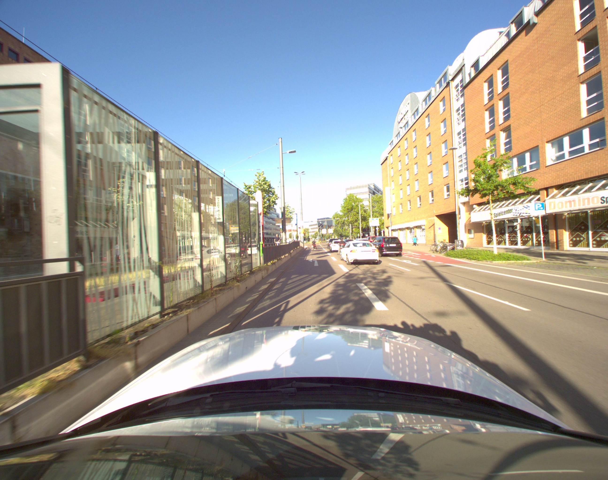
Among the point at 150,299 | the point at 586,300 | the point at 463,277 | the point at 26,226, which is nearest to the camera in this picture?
the point at 150,299

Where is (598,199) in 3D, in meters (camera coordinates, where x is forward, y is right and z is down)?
(13.40, 17.07, -2.26)

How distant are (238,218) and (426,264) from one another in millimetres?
11116

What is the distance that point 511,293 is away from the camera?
20.3 feet

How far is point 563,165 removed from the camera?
15.6 meters

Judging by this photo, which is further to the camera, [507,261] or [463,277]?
[507,261]

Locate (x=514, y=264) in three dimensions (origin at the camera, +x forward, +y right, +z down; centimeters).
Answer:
(1240, 1122, 138)

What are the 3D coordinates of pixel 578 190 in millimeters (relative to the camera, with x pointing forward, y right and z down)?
(14921, 17701, -3103)

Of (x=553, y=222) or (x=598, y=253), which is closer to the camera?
(x=598, y=253)

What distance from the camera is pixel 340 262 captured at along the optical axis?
15.1m

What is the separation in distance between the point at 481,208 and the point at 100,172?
29.8 m

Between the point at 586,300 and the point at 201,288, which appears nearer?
the point at 201,288

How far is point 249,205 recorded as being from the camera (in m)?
8.08

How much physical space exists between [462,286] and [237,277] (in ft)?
22.6

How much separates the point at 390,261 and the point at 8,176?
34.5 meters

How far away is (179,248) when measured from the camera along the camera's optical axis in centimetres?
388

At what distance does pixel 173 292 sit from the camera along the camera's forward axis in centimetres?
349

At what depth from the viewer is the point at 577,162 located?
1478 cm

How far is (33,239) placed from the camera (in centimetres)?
2261

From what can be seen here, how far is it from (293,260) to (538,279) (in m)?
12.5

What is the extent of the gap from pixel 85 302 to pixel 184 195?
235 centimetres

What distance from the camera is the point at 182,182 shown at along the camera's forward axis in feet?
13.3

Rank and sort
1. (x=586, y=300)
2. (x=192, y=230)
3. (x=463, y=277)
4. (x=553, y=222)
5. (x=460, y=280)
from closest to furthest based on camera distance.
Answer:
(x=192, y=230), (x=586, y=300), (x=460, y=280), (x=463, y=277), (x=553, y=222)
